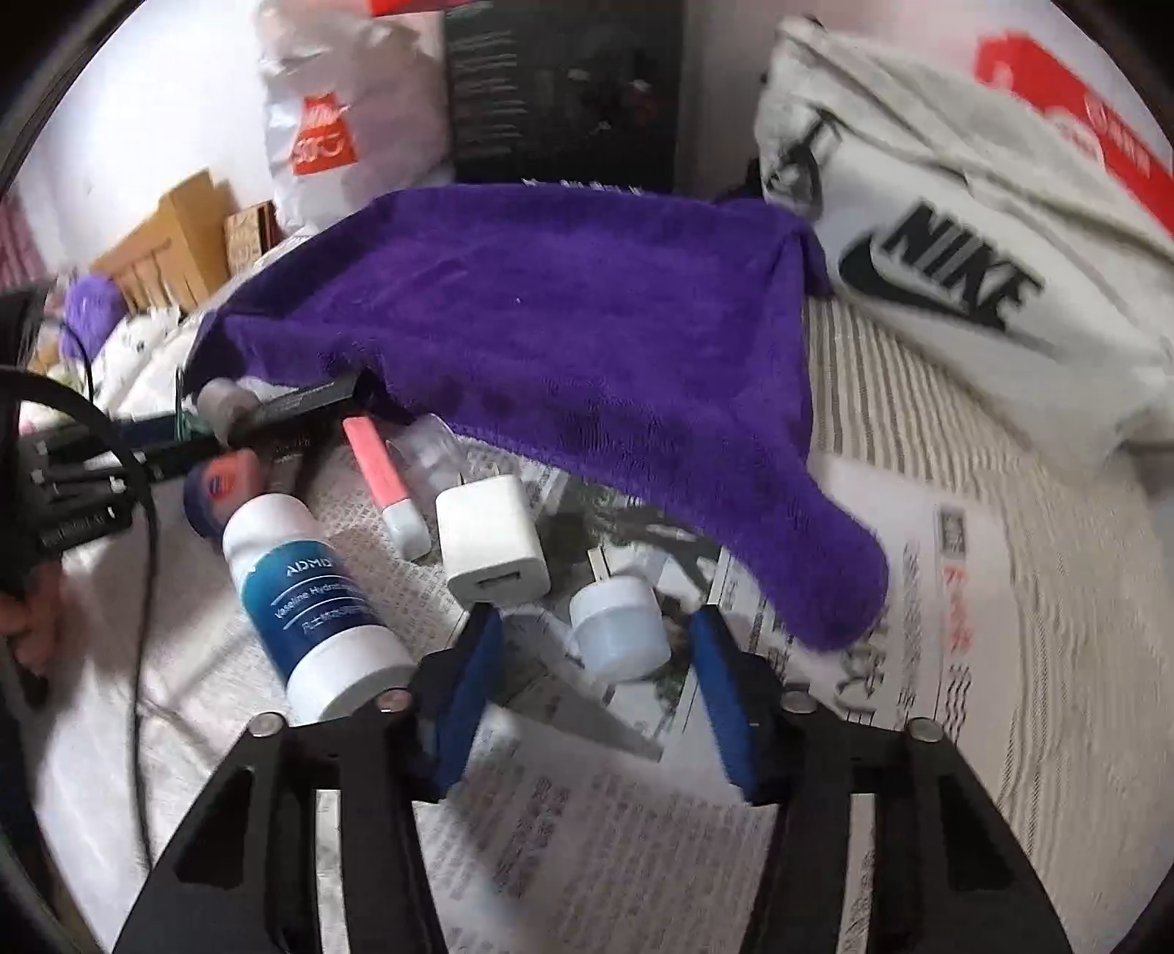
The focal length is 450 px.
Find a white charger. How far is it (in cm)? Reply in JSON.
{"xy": [491, 548], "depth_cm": 11.3}
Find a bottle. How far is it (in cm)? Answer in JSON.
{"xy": [323, 637], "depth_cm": 8.7}
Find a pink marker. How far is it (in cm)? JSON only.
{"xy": [389, 492], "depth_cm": 13.5}
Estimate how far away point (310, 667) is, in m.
0.082
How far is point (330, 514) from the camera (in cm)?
14.9
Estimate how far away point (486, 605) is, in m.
0.111
